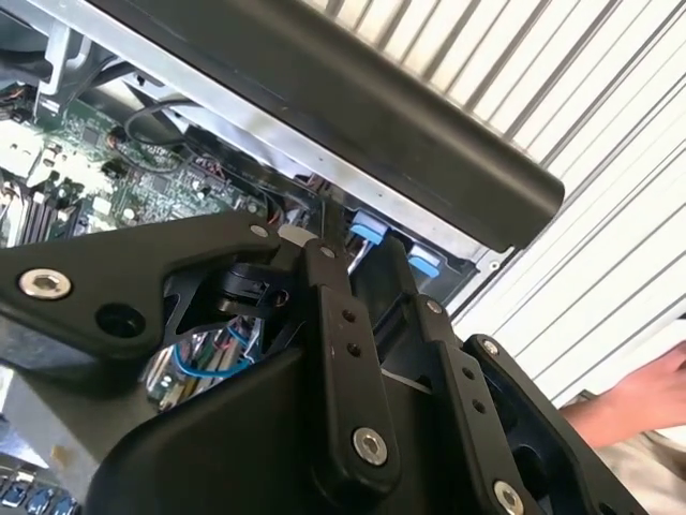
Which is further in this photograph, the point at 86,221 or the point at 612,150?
the point at 86,221

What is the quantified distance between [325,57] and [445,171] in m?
0.062

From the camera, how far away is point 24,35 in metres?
0.226

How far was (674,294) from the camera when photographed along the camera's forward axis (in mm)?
388

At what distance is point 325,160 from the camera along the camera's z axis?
6.64 inches

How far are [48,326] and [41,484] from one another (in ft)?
1.399

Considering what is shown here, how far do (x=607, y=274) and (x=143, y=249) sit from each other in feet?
1.324

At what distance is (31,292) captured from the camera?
6.5cm

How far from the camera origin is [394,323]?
0.130 metres

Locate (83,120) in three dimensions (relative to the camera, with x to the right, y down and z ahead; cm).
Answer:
(-19.5, -10.2, 31.7)

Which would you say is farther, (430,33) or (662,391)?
(662,391)

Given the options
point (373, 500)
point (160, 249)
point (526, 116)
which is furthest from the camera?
point (526, 116)

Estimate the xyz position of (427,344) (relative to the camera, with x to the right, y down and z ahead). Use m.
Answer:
(0.022, 0.023, 0.109)

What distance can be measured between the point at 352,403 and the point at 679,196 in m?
0.386

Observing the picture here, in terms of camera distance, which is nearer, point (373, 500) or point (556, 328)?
point (373, 500)

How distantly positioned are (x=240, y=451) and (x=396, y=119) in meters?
0.131

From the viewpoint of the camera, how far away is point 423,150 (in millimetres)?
165

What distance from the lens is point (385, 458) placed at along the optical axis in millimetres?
65

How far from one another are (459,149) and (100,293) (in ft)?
0.449

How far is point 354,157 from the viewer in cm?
16.7

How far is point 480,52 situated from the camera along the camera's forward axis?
293mm

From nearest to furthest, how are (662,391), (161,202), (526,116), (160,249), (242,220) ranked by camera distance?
(160,249) < (242,220) < (526,116) < (161,202) < (662,391)

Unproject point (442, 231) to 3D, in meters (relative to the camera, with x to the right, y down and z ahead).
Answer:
(0.043, -0.010, 0.182)
